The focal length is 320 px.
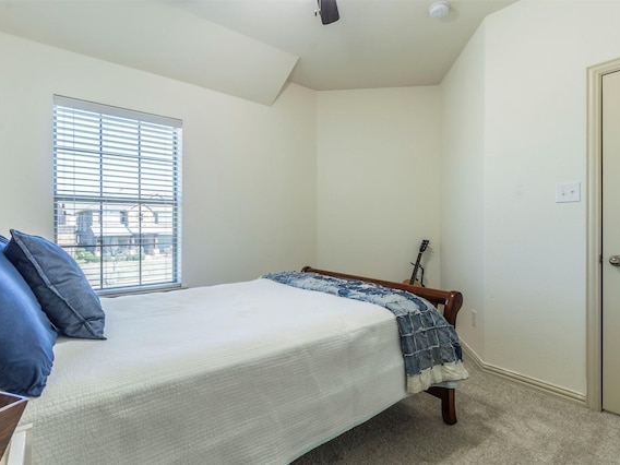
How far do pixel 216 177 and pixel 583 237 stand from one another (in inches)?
111

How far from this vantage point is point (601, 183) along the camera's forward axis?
188cm

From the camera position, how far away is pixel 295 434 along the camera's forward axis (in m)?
1.16

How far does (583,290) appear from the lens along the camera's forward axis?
1.94m

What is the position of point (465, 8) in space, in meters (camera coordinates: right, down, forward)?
(1.12, -1.61, 2.29)

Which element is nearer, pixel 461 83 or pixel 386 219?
pixel 461 83

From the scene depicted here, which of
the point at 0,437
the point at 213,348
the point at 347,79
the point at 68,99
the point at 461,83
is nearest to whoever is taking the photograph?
the point at 0,437

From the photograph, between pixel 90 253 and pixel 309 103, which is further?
pixel 309 103

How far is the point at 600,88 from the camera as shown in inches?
73.9

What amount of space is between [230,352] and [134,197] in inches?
80.8

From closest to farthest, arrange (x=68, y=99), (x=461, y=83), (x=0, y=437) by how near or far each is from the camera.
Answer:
1. (x=0, y=437)
2. (x=68, y=99)
3. (x=461, y=83)

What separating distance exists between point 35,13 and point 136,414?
8.32 feet

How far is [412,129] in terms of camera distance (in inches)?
139

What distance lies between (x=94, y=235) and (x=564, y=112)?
3384mm

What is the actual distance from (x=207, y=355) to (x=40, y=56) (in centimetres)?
246

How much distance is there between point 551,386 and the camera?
2066 millimetres

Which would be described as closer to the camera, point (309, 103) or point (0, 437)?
point (0, 437)

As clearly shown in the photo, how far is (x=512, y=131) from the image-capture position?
2.27m

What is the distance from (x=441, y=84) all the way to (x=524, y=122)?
1.49 m

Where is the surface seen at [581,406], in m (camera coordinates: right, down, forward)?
(1.65, 1.06, 1.93)

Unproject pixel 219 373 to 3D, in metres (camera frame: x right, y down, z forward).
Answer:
(-0.28, 0.45, 1.01)

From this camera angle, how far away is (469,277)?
2706mm

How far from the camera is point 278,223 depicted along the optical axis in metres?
3.43
